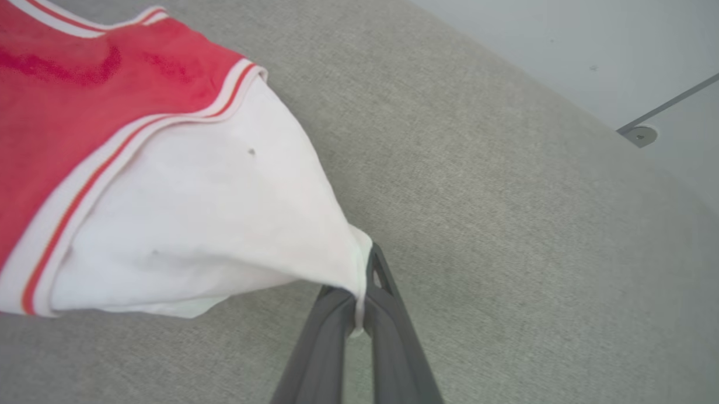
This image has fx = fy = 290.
From the point at (264, 378), how far is the point at (470, 345), in inches?
4.5 inches

So how far away from us is the point at (663, 351) in this picture, in inches?
8.1 inches

Report the depth value at the point at (264, 378). [inches]
5.7 inches

Tell me the distance from the viewpoint to the point at (526, 64). [inches]
15.3 inches

